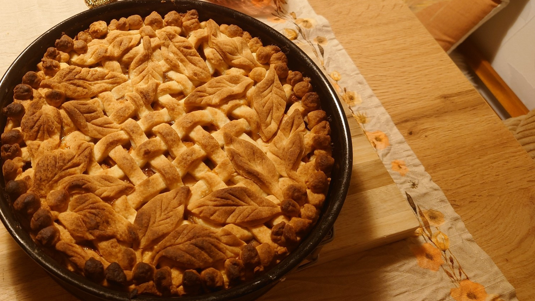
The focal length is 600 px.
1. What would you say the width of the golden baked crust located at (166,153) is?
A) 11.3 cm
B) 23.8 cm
B
